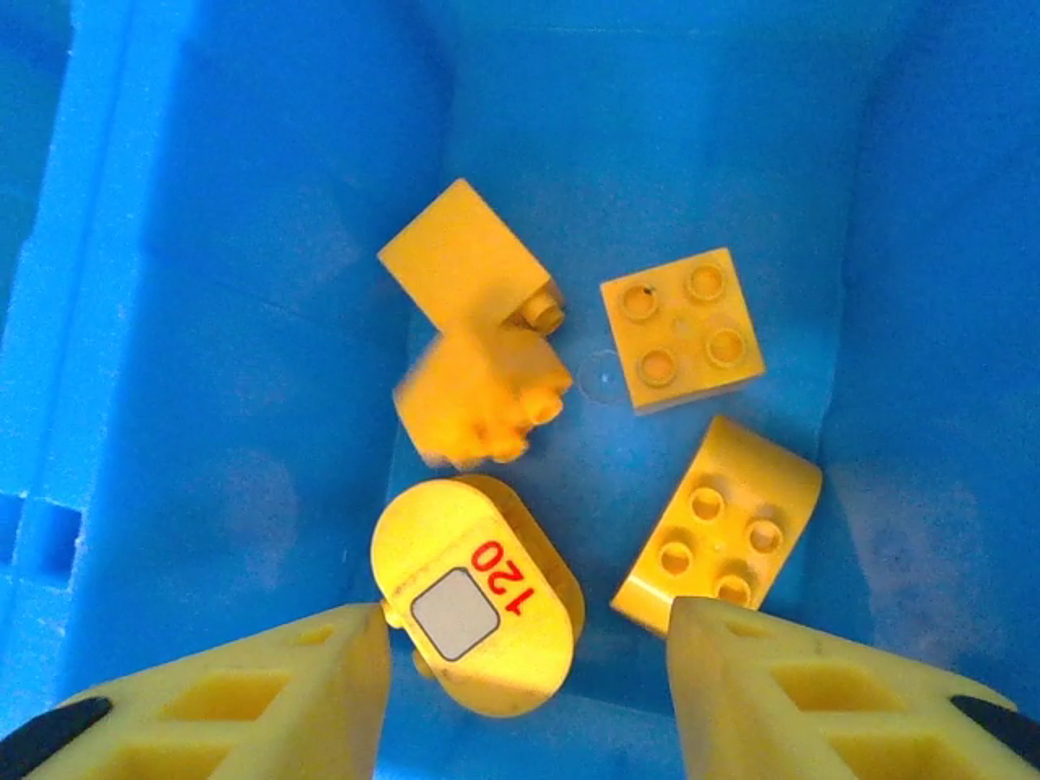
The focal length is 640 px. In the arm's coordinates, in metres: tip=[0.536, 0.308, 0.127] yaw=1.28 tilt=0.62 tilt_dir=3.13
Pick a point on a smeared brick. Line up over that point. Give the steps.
Smeared brick: at (481, 390)
Where the gripper would land: (591, 558)
Gap right in the image ≈ -0.020 m
Gap up in the image ≈ 0.044 m
Image right, in the arm's axes = (cos(yaw), sin(yaw)) = (cos(1.28), sin(1.28)) = (0.287, 0.958)
Image up, in the arm's axes = (-sin(yaw), cos(yaw)) = (-0.958, 0.287)
Move = gap right · image right + gap up · image up = -0.020 · (0.287, 0.958) + 0.044 · (-0.958, 0.287) = (-0.048, -0.007) m
New position = tip + move = (0.536, 0.308) + (-0.048, -0.007) = (0.488, 0.301) m
Length of the move = √((-0.048)² + (-0.007)²) = 0.049 m
Lined up already (within 0.02 m)? 0.049 ≥ 0.02, so no
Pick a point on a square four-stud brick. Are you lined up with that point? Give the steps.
Square four-stud brick: at (681, 329)
Where the gripper would land: (591, 558)
Gap right in the image ≈ 0.027 m
Gap up in the image ≈ 0.057 m
Image right, in the arm's axes = (cos(yaw), sin(yaw)) = (cos(1.28), sin(1.28)) = (0.287, 0.958)
Image up, in the arm's axes = (-sin(yaw), cos(yaw)) = (-0.958, 0.287)
Move = gap right · image right + gap up · image up = 0.027 · (0.287, 0.958) + 0.057 · (-0.958, 0.287) = (-0.047, 0.042) m
New position = tip + move = (0.536, 0.308) + (-0.047, 0.042) = (0.489, 0.350) m
Length of the move = √((-0.047)² + 0.042²) = 0.063 m
Lined up (within 0.02 m)? 0.063 ≥ 0.02, so no
